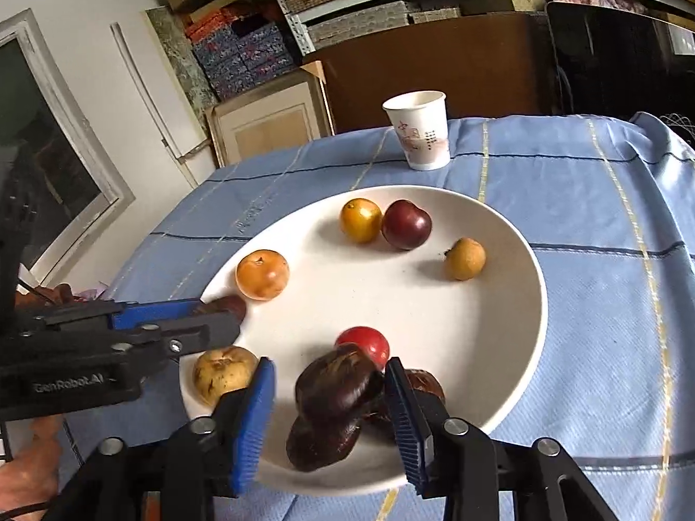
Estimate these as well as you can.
Operator: Cropping in from just one edge, from which edge, bottom or top, would the brown round fruit located at (263,274) survive longer than the paper cup? Format: JSON
Robot: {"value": "top"}
Operator: If the paper cup tows the brown round fruit located at (263,274) behind it, which way is the pair heading in the image, left or right? Format: JSON
Robot: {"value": "right"}
Operator: To crop the brown round fruit located at (263,274) out of the photo while keeping the paper cup, which edge should you trim from: top or bottom? Format: JSON
Robot: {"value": "bottom"}
Operator: Which direction, left or right as seen in the image, should the paper cup be nudged to get it farther from the brown round fruit located at (263,274)? Format: JSON
Robot: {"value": "right"}
